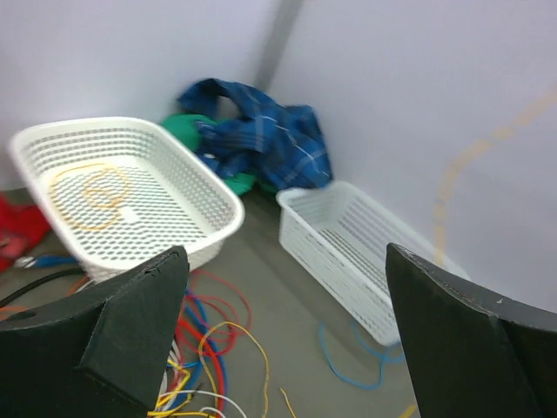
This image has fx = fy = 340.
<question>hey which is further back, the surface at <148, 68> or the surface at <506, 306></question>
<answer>surface at <148, 68></answer>
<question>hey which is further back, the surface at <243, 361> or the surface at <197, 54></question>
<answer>surface at <197, 54></answer>
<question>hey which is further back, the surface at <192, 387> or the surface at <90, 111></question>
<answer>surface at <90, 111></answer>
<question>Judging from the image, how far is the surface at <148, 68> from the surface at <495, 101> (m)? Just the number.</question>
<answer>0.633</answer>
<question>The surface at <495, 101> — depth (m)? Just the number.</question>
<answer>0.589</answer>
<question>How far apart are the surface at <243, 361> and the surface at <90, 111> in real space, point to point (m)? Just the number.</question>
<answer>0.502</answer>
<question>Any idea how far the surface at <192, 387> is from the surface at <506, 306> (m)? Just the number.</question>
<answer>0.399</answer>
